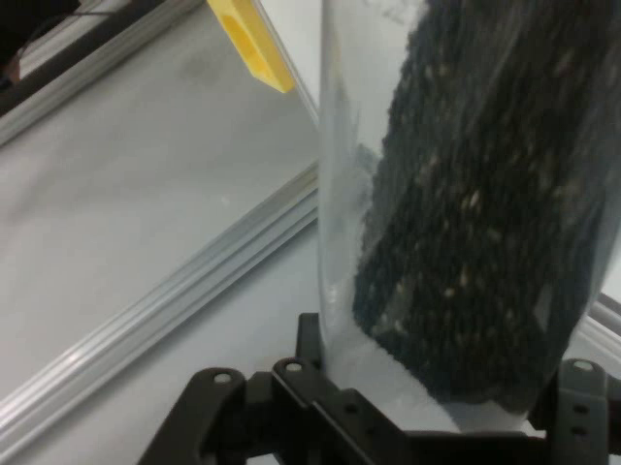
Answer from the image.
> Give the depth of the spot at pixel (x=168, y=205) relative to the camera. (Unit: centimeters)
around 112.5cm
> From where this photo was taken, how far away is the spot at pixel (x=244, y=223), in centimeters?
around 90.7cm
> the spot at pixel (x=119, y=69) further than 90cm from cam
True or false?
true
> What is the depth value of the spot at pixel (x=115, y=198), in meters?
around 1.206m
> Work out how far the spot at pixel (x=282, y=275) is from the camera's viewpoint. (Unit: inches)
around 34.2in
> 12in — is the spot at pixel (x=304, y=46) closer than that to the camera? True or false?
false
